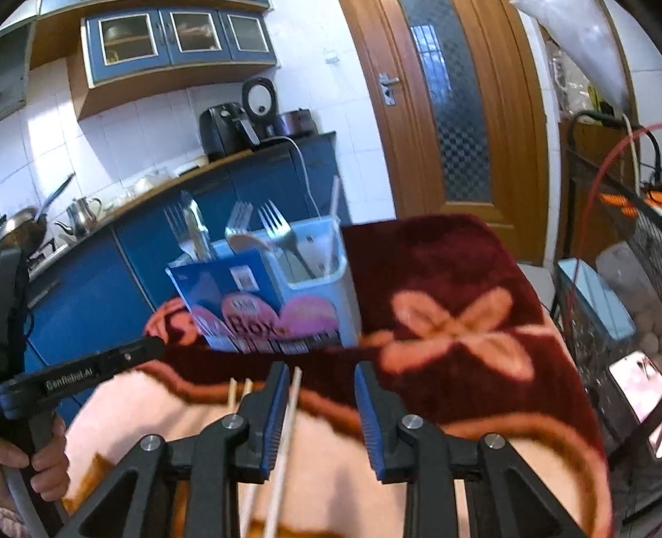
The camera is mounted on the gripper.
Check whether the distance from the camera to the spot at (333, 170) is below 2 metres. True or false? true
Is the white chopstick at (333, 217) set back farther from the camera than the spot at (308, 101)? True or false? false
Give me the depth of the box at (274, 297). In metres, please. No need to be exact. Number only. 0.24
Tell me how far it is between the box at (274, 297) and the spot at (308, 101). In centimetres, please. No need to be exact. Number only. 155
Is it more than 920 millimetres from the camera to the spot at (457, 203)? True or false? true
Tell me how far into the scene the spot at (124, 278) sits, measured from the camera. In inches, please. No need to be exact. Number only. 25
